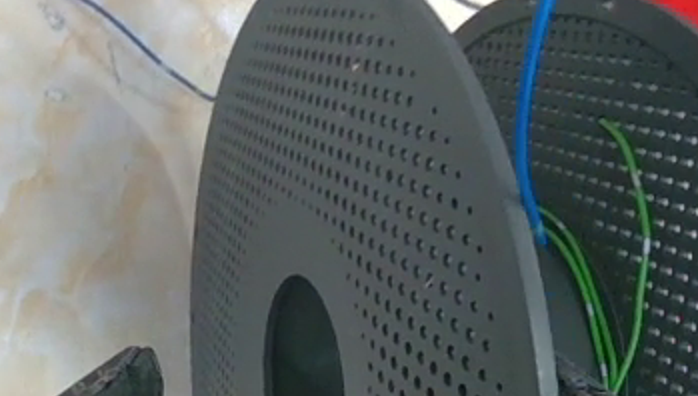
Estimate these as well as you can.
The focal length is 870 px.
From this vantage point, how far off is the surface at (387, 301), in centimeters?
around 14.9 cm
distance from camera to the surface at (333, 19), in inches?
around 6.9 in
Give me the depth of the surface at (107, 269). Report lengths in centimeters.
around 28.7 cm
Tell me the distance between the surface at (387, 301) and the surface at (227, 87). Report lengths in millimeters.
around 99 mm
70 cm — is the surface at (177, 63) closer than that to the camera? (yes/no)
yes
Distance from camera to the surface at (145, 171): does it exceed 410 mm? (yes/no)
no
